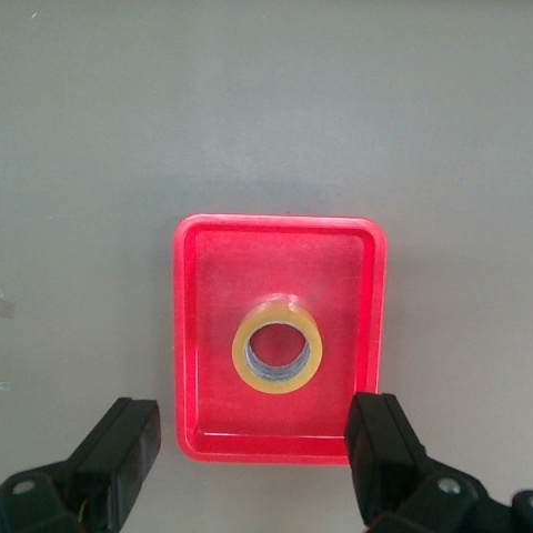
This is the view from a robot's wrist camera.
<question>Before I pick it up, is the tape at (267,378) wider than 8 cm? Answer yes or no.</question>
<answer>Yes</answer>
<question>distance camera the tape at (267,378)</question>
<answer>Approximately 55.1 cm</answer>
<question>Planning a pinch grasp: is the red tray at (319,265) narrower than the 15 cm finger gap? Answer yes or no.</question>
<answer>No</answer>
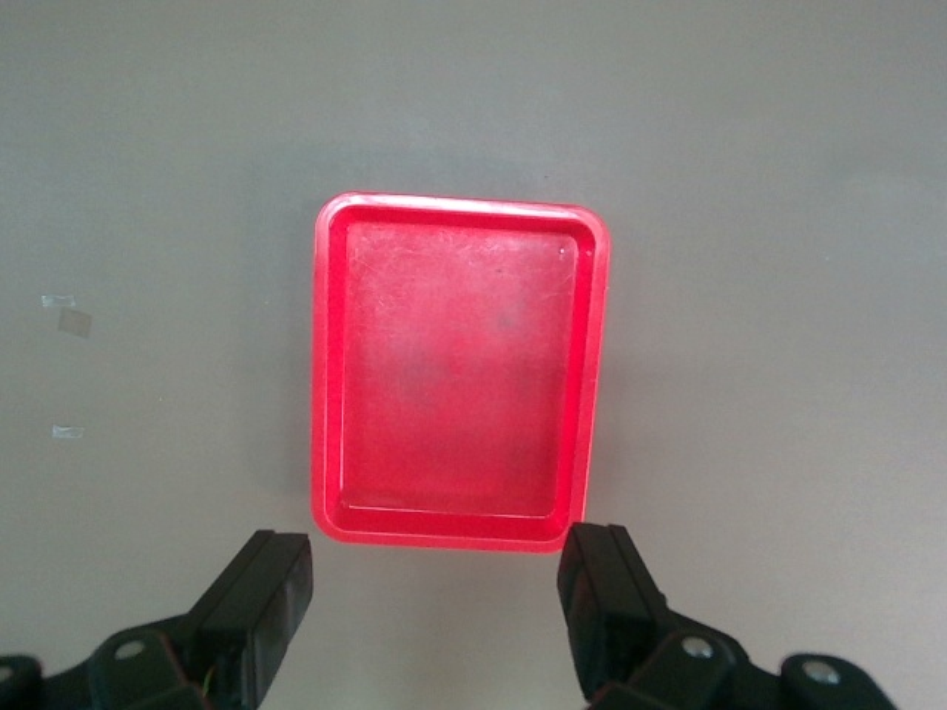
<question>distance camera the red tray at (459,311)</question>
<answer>Approximately 55.2 cm</answer>
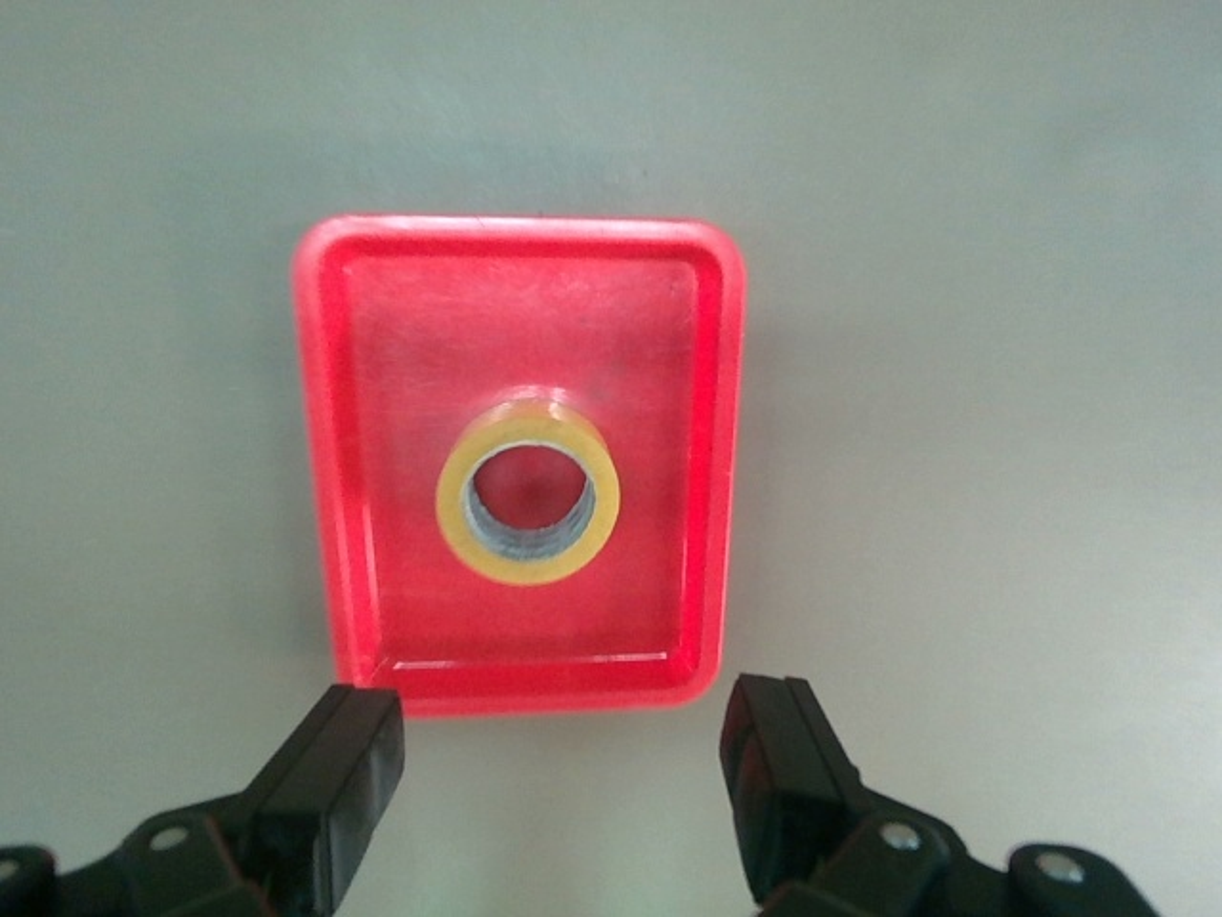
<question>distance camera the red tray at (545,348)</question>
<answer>Approximately 47.8 cm</answer>
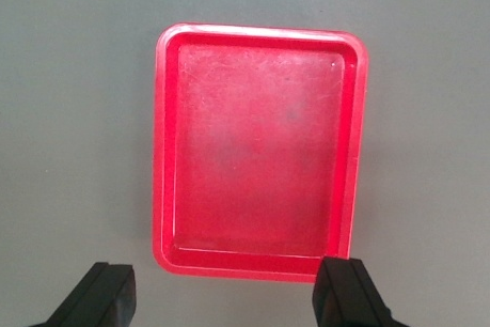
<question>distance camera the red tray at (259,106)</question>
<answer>Approximately 55.3 cm</answer>
